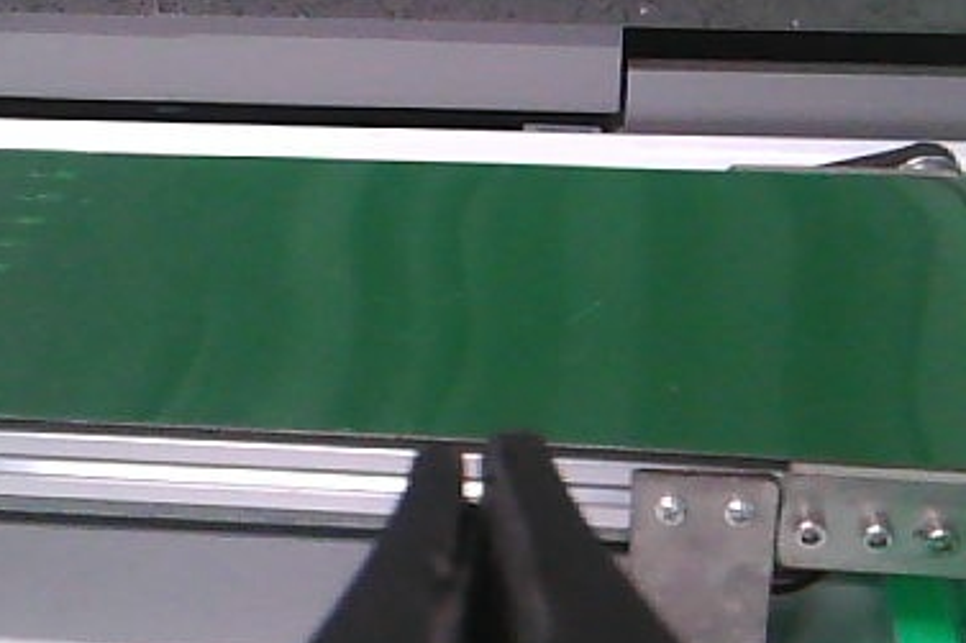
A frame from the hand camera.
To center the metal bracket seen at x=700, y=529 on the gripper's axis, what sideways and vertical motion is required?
Right 5.1 cm, down 10.4 cm.
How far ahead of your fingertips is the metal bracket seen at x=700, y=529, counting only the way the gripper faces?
14.7 cm.
